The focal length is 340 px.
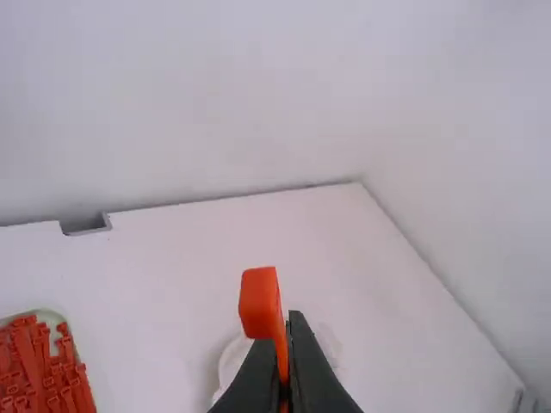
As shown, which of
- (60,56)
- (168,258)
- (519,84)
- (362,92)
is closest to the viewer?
(60,56)

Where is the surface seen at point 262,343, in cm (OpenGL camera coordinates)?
(-0.5, -3.0, -7.4)

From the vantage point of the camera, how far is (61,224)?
484 millimetres

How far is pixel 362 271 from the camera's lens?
77.3 centimetres

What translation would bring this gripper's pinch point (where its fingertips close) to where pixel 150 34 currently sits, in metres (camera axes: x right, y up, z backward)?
(-0.145, 0.225, -0.268)

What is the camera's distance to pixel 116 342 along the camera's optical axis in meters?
0.412

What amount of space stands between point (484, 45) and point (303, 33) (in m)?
0.573

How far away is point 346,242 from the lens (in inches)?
32.19

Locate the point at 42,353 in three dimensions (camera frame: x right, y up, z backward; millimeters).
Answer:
(-260, -155, -360)

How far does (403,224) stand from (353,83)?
504 millimetres

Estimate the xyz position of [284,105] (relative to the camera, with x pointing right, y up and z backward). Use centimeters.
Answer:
(0.3, 18.2, -58.5)

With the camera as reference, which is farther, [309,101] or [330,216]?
[330,216]

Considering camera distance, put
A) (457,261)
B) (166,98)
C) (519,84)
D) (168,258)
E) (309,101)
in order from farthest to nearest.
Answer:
(457,261)
(519,84)
(309,101)
(168,258)
(166,98)

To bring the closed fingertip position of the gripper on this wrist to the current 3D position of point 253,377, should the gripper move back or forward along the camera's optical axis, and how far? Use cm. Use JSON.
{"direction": "back", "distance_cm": 3.4}

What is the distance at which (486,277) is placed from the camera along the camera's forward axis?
0.859 metres

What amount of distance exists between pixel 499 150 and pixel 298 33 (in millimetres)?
611

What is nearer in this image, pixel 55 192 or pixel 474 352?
pixel 55 192

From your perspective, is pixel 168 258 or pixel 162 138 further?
pixel 168 258

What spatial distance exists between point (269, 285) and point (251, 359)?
0.015m

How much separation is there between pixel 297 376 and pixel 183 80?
0.439 m

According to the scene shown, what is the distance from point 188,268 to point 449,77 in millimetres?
796

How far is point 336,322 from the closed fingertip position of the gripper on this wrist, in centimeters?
57.0

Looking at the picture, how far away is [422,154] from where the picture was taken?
93.5 centimetres

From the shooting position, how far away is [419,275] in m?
0.895

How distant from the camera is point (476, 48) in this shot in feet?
2.671

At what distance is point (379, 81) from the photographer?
69.3 cm

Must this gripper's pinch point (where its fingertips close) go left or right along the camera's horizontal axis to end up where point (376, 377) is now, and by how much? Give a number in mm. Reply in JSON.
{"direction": "right", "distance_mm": 166}
